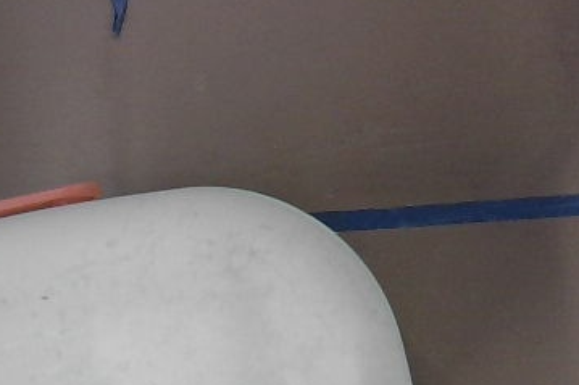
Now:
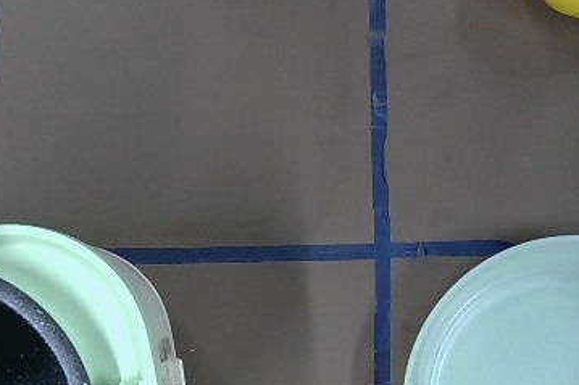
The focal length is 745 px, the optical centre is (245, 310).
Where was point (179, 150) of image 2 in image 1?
[370, 80]
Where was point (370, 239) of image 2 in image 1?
out of view
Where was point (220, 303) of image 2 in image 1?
[428, 278]
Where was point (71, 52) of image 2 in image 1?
out of view
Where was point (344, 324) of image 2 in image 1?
out of view
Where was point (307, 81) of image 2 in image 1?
out of view
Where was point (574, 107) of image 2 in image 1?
out of view
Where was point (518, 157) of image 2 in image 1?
out of view
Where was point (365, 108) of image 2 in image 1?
out of view
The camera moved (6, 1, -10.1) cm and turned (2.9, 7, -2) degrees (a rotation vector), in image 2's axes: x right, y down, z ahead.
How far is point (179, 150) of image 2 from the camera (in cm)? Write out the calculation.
In image 1: (370, 80)
Lens distortion: small
Corrected for the turn = (370, 80) rotated by (-2.9, -7, 2) degrees = (284, 126)
Parallax in x = 284 - 179 = 105 px
Pixels from centre = 284 - 245 = 39 px
Depth = (focal length · move right - pixels from centre · move ahead) / parallax = (745 · 6 - 39 · (-10.1)) / 105 = (4470 - (-393.9)) / 105 = 4863.9 / 105 = 46.3 cm
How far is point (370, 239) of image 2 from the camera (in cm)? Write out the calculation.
In image 1: out of view, so can't triangulate
Depth ≈ 47.0 cm
